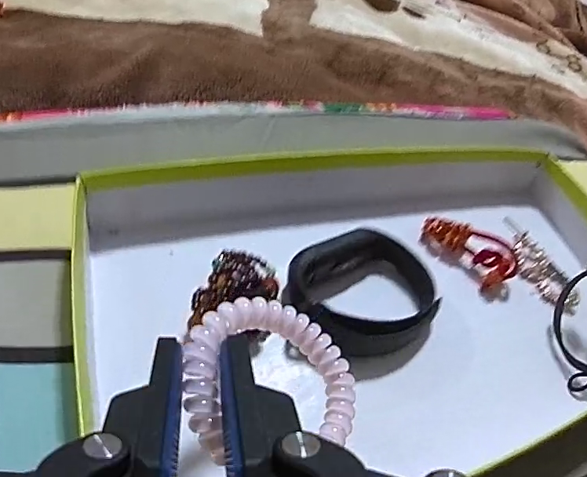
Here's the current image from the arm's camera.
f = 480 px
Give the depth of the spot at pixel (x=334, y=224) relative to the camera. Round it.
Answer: 24 cm.
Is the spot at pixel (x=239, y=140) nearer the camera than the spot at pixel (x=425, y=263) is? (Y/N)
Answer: N.
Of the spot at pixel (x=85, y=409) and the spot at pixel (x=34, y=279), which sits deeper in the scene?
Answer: The spot at pixel (x=34, y=279).
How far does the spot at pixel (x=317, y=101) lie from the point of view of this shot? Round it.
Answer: 46 cm.
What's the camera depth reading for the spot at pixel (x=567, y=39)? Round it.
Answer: 93 cm.
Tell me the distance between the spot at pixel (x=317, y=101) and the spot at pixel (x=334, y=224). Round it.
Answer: 26 cm.
